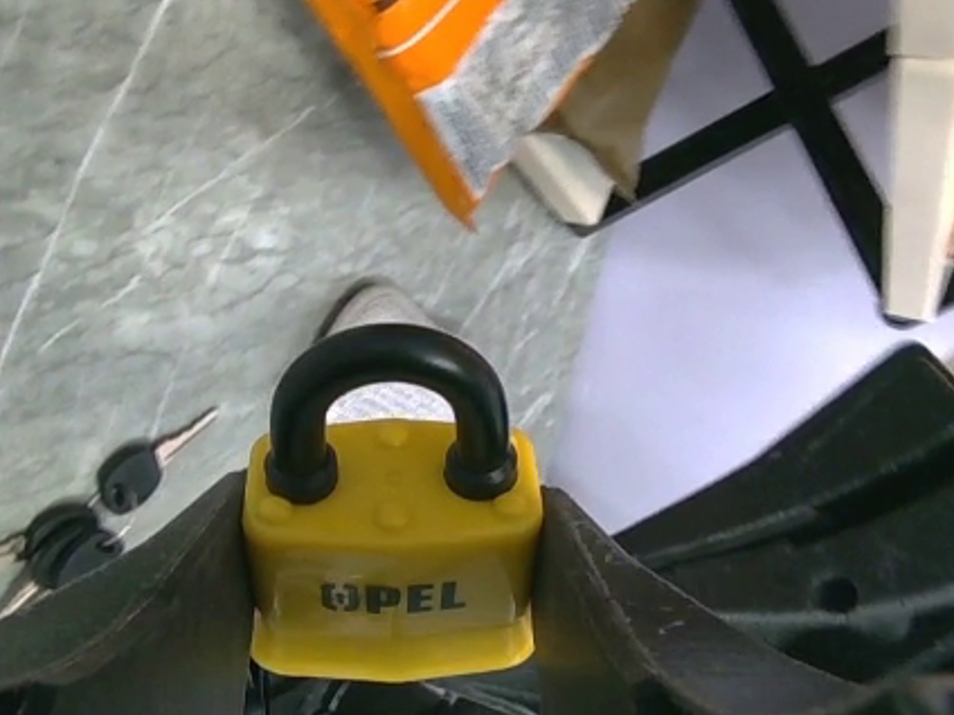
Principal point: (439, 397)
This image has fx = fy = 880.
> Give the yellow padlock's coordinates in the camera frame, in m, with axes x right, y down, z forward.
(-0.007, 0.019, 0.124)
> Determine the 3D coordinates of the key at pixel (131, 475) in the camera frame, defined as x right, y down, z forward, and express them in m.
(-0.123, 0.031, 0.350)
